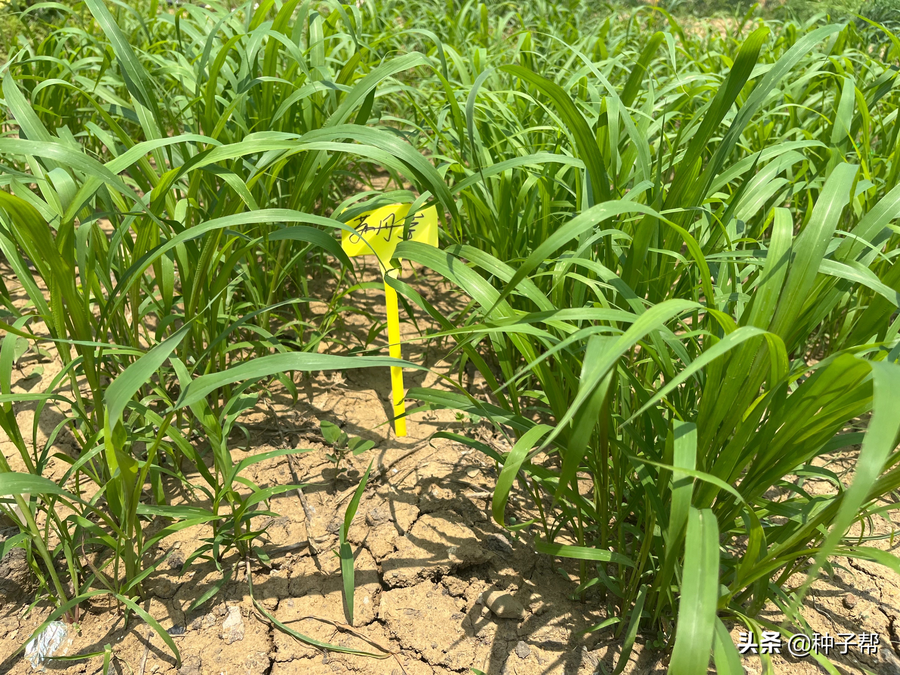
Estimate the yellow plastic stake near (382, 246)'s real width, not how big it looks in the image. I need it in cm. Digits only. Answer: 7.8
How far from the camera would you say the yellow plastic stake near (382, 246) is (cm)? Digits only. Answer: 78.2
